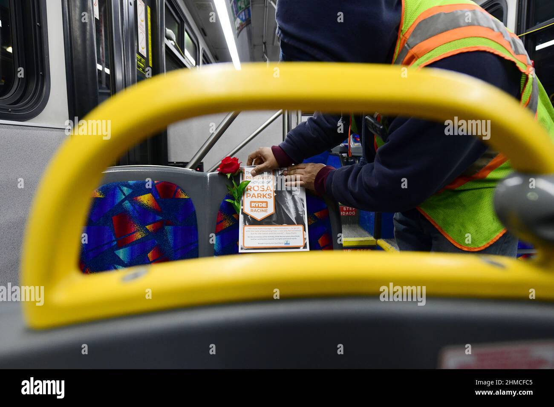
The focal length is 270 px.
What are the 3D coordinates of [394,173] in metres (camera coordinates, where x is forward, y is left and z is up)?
(0.63, -0.28, 0.07)

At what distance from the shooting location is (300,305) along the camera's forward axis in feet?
0.86

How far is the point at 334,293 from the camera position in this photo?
0.27 meters

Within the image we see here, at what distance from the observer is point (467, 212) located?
2.29 ft

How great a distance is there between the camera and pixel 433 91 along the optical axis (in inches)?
9.4

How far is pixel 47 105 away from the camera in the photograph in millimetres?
1529

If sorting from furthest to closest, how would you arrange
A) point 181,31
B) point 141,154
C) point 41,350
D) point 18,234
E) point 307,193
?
point 181,31 → point 141,154 → point 18,234 → point 307,193 → point 41,350

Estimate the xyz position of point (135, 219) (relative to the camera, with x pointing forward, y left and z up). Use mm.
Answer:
(1048, 560, -65)

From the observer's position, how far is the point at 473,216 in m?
0.69

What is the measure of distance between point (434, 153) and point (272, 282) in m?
0.52

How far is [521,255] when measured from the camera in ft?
6.19

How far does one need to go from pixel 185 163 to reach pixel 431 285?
2477mm

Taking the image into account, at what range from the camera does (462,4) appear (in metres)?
0.62

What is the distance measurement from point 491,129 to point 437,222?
0.58 meters

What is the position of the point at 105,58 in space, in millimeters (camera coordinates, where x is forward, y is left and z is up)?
(1895, 1228, 1033)

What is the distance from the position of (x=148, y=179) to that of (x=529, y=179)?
109cm

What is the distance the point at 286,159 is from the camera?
104 centimetres

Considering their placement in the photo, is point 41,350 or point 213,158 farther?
point 213,158

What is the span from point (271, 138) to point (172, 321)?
2.08 meters

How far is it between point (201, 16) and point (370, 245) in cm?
510

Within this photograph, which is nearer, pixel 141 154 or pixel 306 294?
pixel 306 294

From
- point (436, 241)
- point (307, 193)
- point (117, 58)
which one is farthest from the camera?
point (117, 58)
